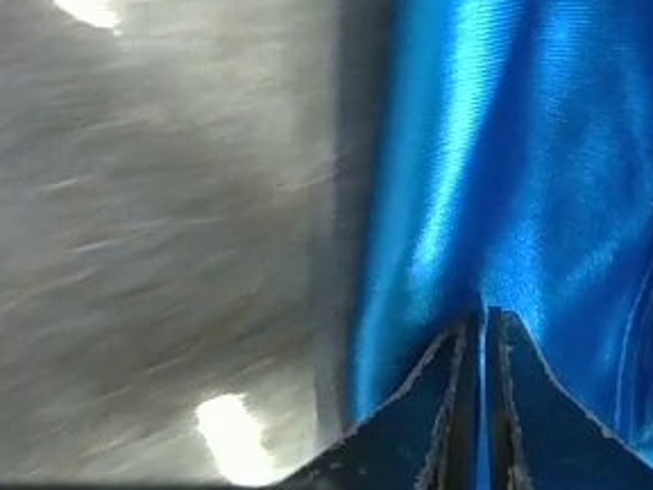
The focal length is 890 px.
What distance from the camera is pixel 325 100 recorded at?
0.113 metres

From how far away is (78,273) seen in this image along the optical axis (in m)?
0.106

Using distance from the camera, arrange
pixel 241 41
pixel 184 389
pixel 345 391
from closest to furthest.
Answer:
pixel 241 41 → pixel 184 389 → pixel 345 391

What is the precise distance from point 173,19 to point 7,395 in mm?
46

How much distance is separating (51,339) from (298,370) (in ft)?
0.127

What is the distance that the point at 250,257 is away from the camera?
11.9cm

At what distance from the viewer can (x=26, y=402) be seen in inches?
4.34

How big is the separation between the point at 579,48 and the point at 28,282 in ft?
0.259

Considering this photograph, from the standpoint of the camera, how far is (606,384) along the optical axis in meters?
0.169

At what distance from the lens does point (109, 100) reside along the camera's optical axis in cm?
9.8

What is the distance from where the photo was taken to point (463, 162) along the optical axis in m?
0.122

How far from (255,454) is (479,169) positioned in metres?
0.054

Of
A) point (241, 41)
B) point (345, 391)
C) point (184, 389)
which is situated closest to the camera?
point (241, 41)

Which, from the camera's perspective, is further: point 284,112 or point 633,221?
point 633,221

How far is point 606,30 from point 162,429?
0.276 ft

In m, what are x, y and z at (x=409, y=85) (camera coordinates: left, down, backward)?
(-0.011, -0.020, -0.113)

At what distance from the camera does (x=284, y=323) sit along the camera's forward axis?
12.8 centimetres

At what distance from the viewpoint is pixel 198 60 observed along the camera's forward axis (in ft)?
0.331

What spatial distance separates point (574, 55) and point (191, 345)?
2.64 inches

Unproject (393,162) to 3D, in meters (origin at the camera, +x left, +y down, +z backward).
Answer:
(-0.009, -0.011, -0.120)

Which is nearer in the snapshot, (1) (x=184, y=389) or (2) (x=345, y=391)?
(1) (x=184, y=389)

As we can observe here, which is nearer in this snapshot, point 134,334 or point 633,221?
point 134,334

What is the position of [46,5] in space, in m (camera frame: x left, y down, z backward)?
(0.026, -0.023, -0.089)
